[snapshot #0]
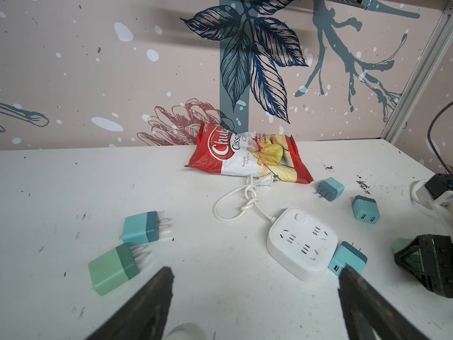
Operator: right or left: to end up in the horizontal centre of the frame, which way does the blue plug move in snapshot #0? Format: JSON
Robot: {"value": "left"}
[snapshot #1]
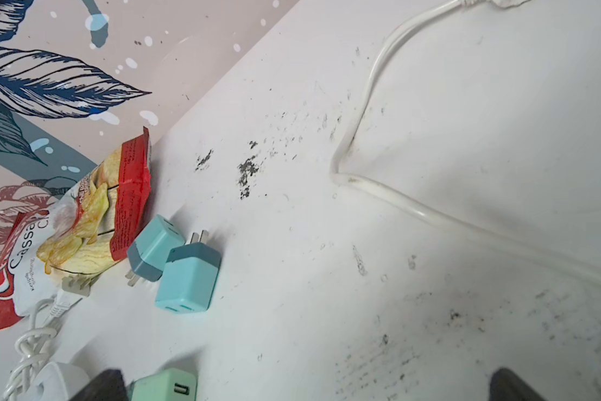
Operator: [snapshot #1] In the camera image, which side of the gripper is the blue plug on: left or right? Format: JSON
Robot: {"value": "left"}
